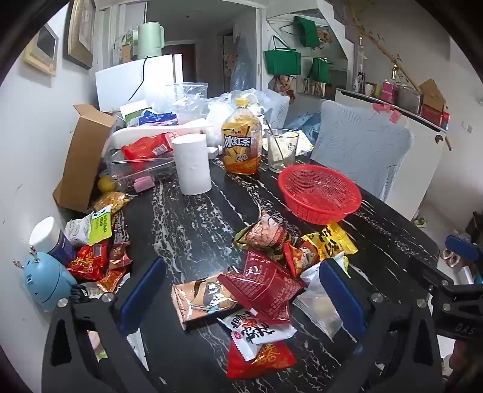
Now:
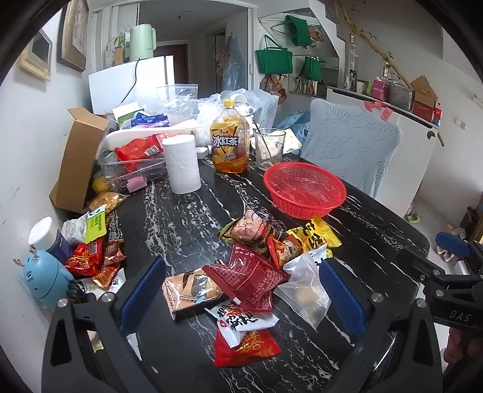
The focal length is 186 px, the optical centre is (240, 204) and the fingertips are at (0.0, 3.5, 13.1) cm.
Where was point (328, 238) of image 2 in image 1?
[344, 245]
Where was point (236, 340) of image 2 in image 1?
[252, 353]
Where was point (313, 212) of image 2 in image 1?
[329, 217]
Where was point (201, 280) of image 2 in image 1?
[214, 288]
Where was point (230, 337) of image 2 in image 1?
[245, 350]
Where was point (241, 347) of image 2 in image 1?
[257, 359]
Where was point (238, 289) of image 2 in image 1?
[255, 300]
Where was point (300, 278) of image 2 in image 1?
[318, 288]
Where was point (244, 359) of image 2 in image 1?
[259, 371]
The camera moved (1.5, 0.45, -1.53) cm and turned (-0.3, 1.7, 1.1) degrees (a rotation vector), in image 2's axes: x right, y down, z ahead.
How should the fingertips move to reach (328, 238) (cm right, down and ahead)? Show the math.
Match in image 1: (344, 245)
Lens distortion: too large to triangulate
Depth ≈ 28.6 cm
Right of the camera ≈ 14.9 cm
Down from the camera ≈ 5.8 cm
From the fingertips = (right, down, depth) - fingertips = (14.9, 5.8, 28.6) - (0.0, 3.5, 13.1) = (14.9, 2.3, 15.5) cm
Between the fingers? no
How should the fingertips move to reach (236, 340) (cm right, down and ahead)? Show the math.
Match in image 1: (252, 353)
Lens distortion: too large to triangulate
Depth ≈ 15.8 cm
Right of the camera ≈ -0.4 cm
Down from the camera ≈ 14.4 cm
From the fingertips = (right, down, depth) - fingertips = (-0.4, 14.4, 15.8) - (0.0, 3.5, 13.1) = (-0.4, 10.9, 2.7) cm
Between the fingers? no
